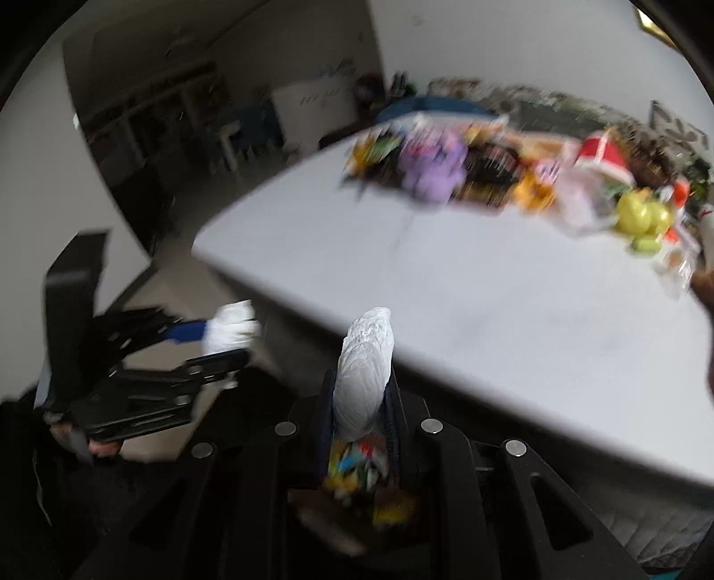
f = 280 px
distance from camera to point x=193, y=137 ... 135.3in
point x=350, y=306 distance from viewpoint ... 8.1in
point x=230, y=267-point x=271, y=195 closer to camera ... point x=230, y=267
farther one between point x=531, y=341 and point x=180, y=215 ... point x=180, y=215
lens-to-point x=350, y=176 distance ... 15.0in
